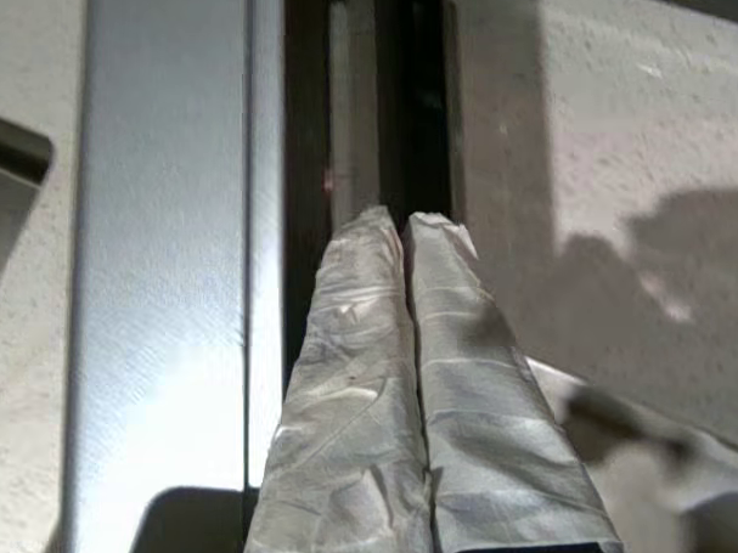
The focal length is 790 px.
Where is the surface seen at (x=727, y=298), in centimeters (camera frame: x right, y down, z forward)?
(15.8, 1.0, 36.0)

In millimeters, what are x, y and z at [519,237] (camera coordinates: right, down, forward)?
(71, -18, 382)

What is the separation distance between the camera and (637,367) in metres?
0.360

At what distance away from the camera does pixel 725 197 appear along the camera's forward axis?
0.369m

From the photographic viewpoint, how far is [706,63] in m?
0.382

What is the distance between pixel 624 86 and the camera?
15.26 inches

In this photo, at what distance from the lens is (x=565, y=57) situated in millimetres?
395

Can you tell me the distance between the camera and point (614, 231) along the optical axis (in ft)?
1.233

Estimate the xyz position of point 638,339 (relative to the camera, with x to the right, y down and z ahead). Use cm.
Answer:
(12.1, 2.9, 36.3)

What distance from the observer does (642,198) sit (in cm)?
37.6

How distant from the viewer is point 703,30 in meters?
0.384

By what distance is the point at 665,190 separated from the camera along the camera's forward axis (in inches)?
14.76
